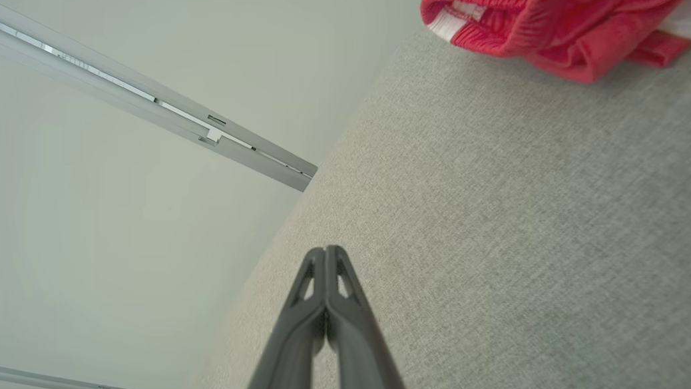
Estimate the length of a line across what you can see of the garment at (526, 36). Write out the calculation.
Physical size: about 10.5 cm
Edge pixels: (441, 36), (669, 36)
Apparent size = 669 - 441 = 228 px
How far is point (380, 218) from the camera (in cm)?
24.4
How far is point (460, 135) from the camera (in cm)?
20.5
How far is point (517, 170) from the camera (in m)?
0.16
